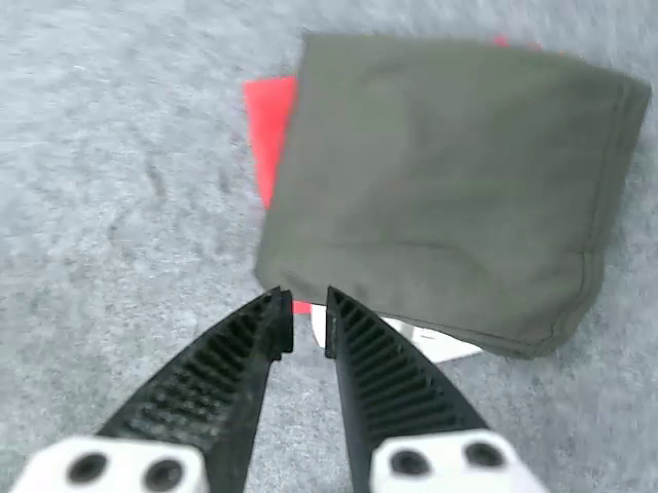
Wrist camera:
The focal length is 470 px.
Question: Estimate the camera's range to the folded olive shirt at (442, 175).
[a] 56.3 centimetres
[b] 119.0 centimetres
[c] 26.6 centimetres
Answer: [c]

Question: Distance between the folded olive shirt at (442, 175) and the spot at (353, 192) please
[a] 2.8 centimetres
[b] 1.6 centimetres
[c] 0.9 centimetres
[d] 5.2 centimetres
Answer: [d]

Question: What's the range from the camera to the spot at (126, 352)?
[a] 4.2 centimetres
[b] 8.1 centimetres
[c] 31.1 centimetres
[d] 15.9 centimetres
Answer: [c]

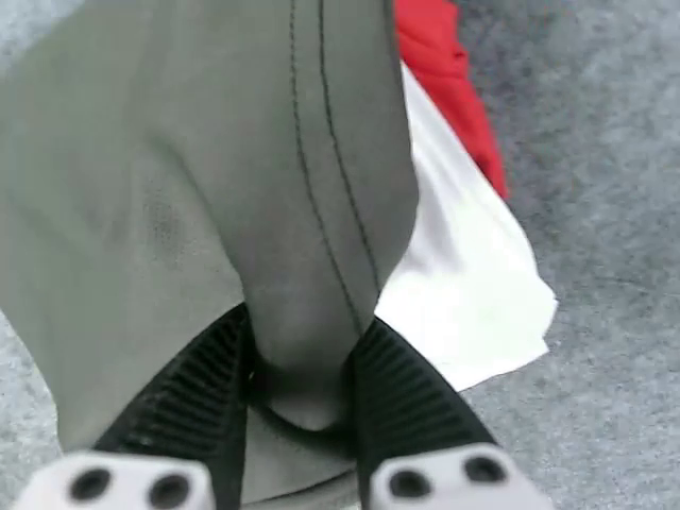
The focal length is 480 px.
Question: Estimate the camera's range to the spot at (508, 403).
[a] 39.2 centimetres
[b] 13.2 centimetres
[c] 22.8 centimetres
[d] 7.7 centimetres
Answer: [c]

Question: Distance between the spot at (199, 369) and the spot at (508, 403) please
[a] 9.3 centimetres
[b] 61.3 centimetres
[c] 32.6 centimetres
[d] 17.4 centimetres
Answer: [d]

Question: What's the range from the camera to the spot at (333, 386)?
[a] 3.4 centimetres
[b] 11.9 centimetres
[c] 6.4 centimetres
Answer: [b]

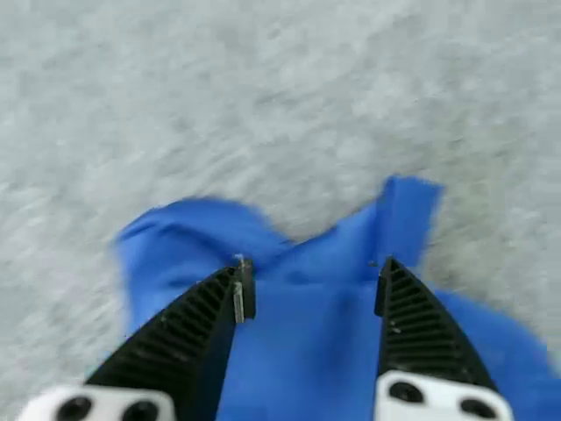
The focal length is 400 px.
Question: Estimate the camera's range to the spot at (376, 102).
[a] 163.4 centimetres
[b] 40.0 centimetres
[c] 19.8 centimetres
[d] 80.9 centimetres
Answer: [c]

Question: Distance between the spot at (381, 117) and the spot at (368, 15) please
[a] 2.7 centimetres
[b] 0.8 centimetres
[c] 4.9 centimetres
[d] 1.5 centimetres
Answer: [c]

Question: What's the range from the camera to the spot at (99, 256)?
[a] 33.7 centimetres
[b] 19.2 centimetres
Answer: [b]

